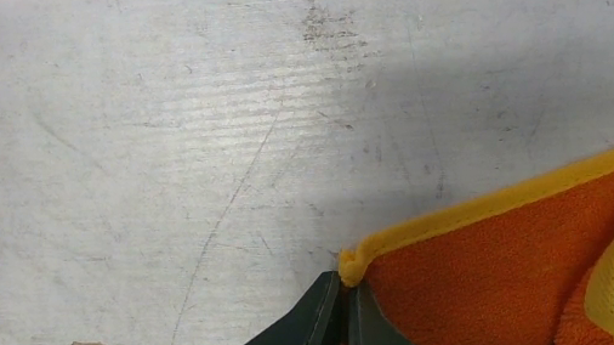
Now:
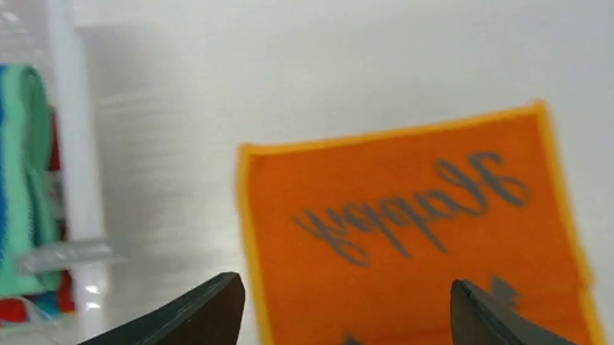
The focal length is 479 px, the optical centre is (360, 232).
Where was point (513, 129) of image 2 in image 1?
out of view
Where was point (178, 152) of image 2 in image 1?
out of view
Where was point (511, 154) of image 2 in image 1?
out of view
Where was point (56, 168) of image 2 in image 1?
out of view
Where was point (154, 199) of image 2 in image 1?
out of view
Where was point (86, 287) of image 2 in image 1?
out of view
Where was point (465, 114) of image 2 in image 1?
out of view
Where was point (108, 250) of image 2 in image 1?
out of view
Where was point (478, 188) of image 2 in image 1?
out of view
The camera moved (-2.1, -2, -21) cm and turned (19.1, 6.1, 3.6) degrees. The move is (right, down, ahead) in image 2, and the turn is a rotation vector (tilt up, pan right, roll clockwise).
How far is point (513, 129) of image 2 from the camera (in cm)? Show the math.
In image 1: out of view, so can't triangulate
Estimated depth ~ 37.5 cm
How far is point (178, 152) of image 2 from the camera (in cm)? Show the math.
In image 1: out of view, so can't triangulate
Estimated depth ~ 35.4 cm
